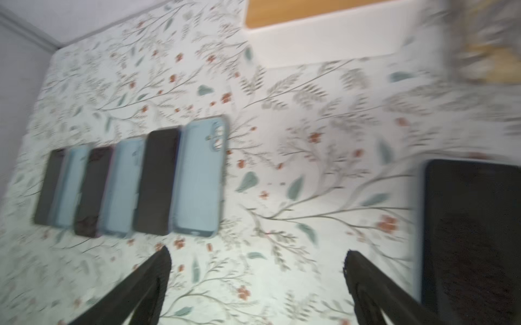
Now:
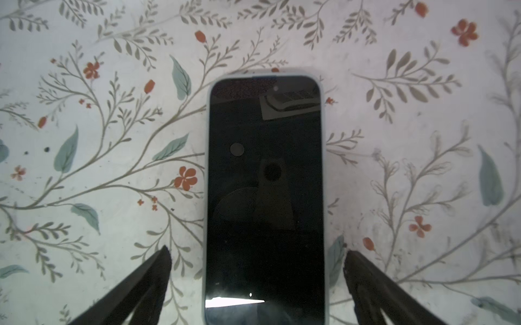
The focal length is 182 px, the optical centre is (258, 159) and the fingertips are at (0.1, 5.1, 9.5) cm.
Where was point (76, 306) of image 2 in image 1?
[298, 293]
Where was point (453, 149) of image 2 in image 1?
out of view
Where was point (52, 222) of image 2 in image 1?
[284, 231]
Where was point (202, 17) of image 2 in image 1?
[404, 108]
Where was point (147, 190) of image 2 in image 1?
[355, 226]
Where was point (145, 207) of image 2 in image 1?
[353, 238]
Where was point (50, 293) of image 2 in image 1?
[281, 279]
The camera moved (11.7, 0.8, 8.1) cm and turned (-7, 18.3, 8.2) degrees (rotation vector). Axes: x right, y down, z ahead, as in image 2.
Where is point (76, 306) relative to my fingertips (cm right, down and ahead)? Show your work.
In image 1: (298, 293)
Lens distortion: small
Corrected for the turn = (298, 293) rotated by (7, -18.3, -8.2) degrees = (254, 256)
Parallax in x = 254 - 76 = 178 px
Pixels from centre = 254 - 258 = -4 px
Depth = (focal length * move right - pixels from centre * move ahead) / parallax = (182 * 11.7 - (-4) * 8.1) / 178 = (2129.4 - (-32.4)) / 178 = 2161.8 / 178 = 12.1 cm
Right of the camera ≈ -12.1 cm
Down from the camera ≈ 9.2 cm
From the fingertips = (right, down, depth) - fingertips = (-12.1, 9.2, 12.1) - (0.1, 5.1, 9.5) = (-12.2, 4.1, 2.6) cm
Is that point where the fingertips would close? no
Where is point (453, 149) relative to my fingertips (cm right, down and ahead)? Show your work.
In image 1: out of view, so can't triangulate
Depth by eye ≈ 11.8 cm
Right of the camera = (x - centre x) * depth / focal length = (453 - 258) * 11.8 / 182 = 12.6 cm
Down from the camera = (y - centre y) * depth / focal length = (149 - 159) * 11.8 / 182 = -0.6 cm
From the fingertips = (right, down, depth) - fingertips = (12.6, -0.6, 11.8) - (0.1, 5.1, 9.5) = (12.5, -5.7, 2.3) cm
Is that point where the fingertips would close? no
